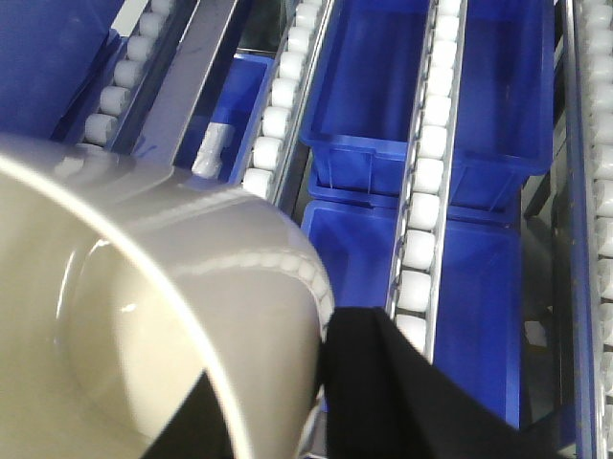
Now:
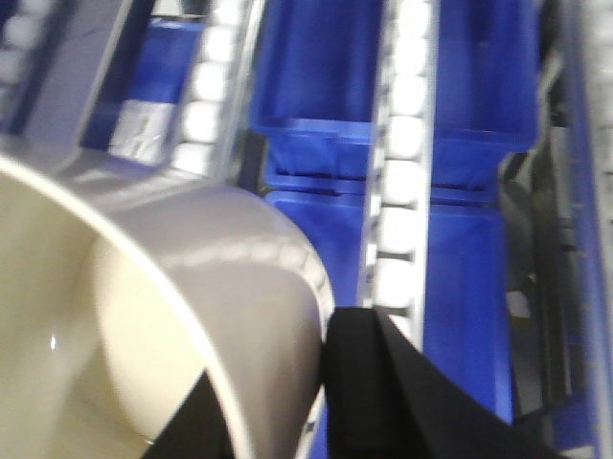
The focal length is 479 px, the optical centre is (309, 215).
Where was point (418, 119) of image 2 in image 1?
[444, 129]
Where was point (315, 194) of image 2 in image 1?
[351, 205]
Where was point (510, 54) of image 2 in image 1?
[532, 94]
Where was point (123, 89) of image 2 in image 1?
[215, 94]
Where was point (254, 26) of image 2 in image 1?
[318, 53]
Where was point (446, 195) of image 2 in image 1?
[470, 214]
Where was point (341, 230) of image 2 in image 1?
[371, 241]
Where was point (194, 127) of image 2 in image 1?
[269, 125]
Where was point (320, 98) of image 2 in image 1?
[361, 123]
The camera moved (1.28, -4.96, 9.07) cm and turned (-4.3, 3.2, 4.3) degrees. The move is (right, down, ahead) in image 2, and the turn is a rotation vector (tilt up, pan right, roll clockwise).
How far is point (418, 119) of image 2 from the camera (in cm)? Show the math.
Same point in image 1: (444, 129)
Lens distortion: small
Corrected for the turn = (444, 129) rotated by (4.3, -3.2, -4.3) degrees = (409, 84)
Disparity in y = 84 - 119 = -35 px
Pixels from centre = 84 - 215 = -131 px
Depth = (focal length * move down - pixels from centre * move ahead) / disparity = (479 * (-4.96) - (-131) * 9.07) / (-35) = (-2375.84 - (-1188.17)) / (-35) = -1187.67 / (-35) = 33.9 cm
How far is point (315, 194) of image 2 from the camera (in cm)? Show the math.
Same point in image 1: (351, 205)
Lens distortion: small
Corrected for the turn = (351, 205) rotated by (4.3, -3.2, -4.3) degrees = (322, 167)
Disparity in y = 167 - 194 = -27 px
Pixels from centre = 167 - 215 = -48 px
Depth = (focal length * move down - pixels from centre * move ahead) / disparity = (479 * (-4.96) - (-48) * 9.07) / (-27) = (-2375.84 - (-435.36)) / (-27) = -1940.48 / (-27) = 71.9 cm
